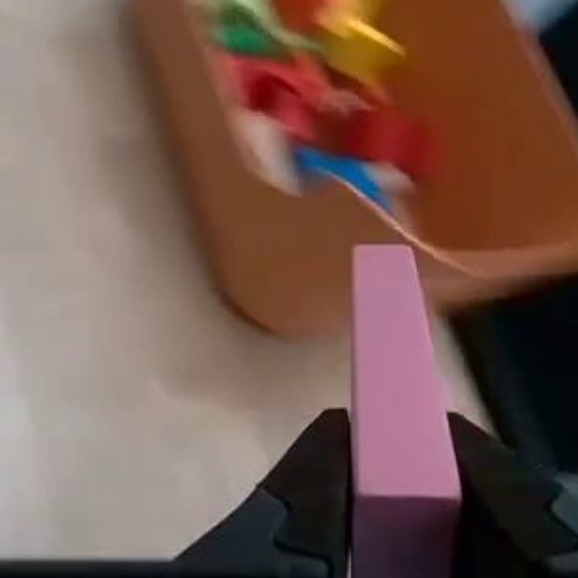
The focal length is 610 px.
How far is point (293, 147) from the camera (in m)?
0.328
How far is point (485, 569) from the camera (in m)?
0.071
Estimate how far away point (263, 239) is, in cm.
25.3
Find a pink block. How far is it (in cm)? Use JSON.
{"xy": [406, 466], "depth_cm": 8.0}
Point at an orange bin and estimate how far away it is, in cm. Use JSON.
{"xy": [509, 212], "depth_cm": 34.7}
